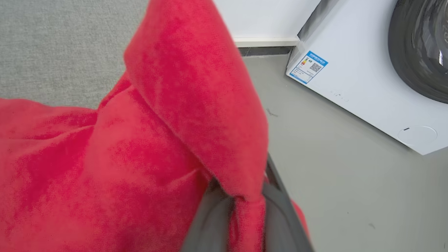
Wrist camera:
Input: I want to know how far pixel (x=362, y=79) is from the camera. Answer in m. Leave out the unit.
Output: 0.611
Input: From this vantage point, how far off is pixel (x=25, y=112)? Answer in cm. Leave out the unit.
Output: 13.6
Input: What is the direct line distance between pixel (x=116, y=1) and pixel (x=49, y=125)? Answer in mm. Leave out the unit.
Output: 144
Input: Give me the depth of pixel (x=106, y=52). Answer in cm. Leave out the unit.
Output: 19.1
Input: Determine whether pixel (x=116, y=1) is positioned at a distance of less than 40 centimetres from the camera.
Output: Yes.
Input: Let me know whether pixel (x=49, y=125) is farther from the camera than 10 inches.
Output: No.
